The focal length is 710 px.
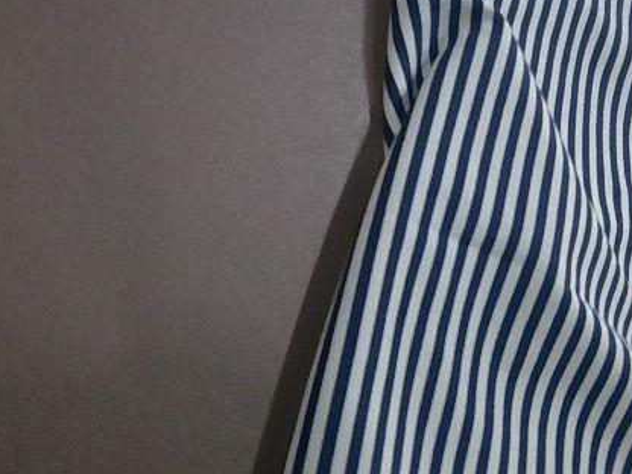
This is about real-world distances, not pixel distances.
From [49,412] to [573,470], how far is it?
147 mm

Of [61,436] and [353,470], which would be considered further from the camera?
[353,470]

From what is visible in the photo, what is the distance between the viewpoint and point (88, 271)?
160 mm

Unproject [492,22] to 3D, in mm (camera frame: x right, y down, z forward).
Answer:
(53, -64, 211)

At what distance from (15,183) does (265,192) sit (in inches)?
2.37

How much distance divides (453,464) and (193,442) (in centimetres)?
7.0

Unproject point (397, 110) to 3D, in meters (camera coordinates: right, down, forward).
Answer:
(0.024, -0.037, 0.206)

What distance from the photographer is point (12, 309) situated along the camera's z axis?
15.1cm

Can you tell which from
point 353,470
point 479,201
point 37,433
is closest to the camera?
point 37,433

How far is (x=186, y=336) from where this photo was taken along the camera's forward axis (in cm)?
16.7

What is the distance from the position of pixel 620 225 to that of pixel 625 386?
0.057 metres

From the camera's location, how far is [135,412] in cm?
15.9

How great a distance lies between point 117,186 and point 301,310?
5.5 centimetres

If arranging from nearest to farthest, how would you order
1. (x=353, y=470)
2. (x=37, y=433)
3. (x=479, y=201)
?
(x=37, y=433), (x=353, y=470), (x=479, y=201)

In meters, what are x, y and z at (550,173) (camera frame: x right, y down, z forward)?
(0.069, -0.019, 0.210)

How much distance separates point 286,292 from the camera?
182mm

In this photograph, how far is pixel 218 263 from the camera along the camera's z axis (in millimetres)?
174

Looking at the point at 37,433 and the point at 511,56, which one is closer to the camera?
the point at 37,433

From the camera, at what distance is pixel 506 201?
0.202 metres

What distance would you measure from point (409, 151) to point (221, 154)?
2.11 inches

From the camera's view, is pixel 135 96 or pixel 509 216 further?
pixel 509 216

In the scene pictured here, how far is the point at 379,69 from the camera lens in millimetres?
209

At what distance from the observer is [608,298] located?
0.713ft
